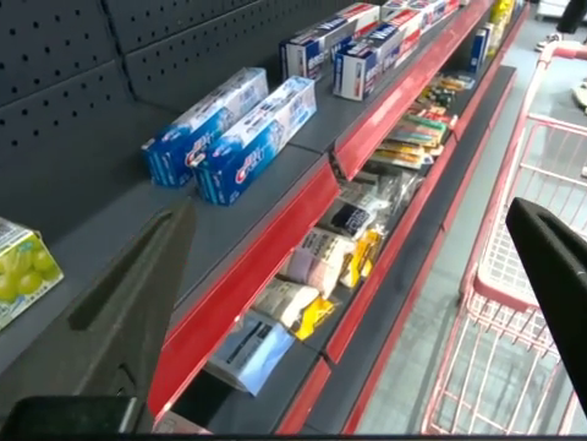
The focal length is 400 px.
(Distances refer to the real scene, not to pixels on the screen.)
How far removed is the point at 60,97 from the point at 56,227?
0.691ft

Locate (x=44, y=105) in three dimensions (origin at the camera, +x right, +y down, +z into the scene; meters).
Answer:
(-0.295, -0.136, 0.506)

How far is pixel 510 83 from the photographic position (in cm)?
222.2

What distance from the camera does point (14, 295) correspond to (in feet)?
1.004

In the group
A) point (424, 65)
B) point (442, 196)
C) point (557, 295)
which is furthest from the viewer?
point (442, 196)

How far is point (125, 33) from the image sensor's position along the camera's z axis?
0.566m

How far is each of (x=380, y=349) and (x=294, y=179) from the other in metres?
0.879

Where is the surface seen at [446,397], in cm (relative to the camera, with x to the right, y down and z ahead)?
(44.8, 51.5, 113.0)

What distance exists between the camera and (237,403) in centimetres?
66.6

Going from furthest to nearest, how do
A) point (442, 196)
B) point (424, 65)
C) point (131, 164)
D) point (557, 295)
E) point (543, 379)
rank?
point (442, 196) → point (543, 379) → point (424, 65) → point (131, 164) → point (557, 295)

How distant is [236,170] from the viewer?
0.379 metres

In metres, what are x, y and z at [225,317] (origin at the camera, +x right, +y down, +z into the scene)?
(-0.053, 0.078, 0.326)

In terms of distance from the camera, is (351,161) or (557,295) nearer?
(557,295)

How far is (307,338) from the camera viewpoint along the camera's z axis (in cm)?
74.8

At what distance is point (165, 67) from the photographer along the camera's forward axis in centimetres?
62.5

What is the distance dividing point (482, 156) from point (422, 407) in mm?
1260

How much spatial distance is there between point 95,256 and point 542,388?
4.270 feet

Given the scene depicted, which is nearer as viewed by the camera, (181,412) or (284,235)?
(284,235)

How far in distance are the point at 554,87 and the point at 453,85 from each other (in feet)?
4.870

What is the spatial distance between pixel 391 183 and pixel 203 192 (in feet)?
2.224

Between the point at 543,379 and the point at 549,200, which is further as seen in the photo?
the point at 549,200

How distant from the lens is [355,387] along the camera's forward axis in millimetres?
1067

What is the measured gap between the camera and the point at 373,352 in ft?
3.725
